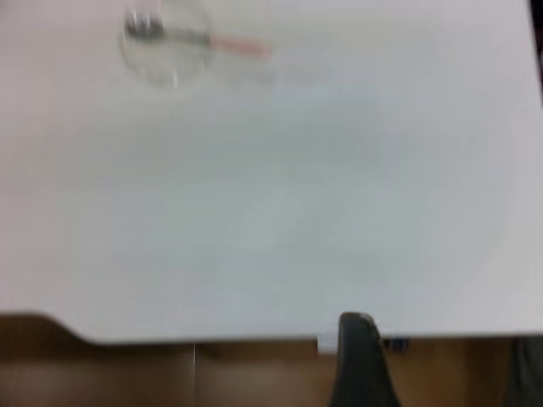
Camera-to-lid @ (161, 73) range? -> approx. 0.481 m
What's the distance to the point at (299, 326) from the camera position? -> approx. 0.428 m
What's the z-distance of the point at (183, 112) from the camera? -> approx. 0.473 m
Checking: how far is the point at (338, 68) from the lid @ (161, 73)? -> approx. 0.164 m
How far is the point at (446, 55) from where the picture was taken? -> approx. 0.485 m
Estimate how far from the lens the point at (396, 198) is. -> approx. 0.455 m
